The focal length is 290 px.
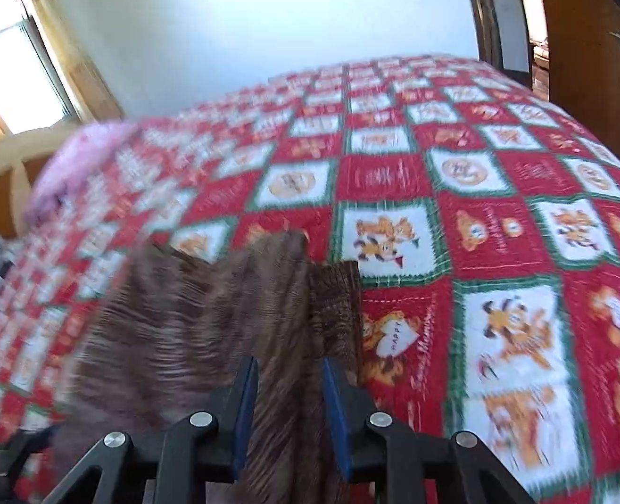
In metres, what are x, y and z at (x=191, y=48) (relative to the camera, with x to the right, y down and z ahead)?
(-0.721, -1.360, 1.429)

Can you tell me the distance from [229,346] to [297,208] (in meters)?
0.154

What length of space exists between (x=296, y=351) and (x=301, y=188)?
0.189 metres

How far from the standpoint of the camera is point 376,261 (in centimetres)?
20.0

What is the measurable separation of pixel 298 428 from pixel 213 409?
0.061 meters

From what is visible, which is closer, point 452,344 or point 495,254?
point 452,344

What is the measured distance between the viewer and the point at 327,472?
10.2cm

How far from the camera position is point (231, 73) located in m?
1.571

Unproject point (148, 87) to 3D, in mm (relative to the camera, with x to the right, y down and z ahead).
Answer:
(-1093, -1214, 1584)

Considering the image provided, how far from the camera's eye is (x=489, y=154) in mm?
257

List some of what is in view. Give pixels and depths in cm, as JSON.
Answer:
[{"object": "garment", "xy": [285, 342], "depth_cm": 13.8}]

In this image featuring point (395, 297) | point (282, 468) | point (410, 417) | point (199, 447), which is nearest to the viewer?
point (199, 447)

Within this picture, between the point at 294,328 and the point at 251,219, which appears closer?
the point at 294,328

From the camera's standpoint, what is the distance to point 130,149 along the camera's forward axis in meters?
0.851

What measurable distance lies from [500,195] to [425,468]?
0.783 ft

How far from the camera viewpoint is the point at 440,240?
19.9 centimetres

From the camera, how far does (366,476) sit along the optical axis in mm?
53

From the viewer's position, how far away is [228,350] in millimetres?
144
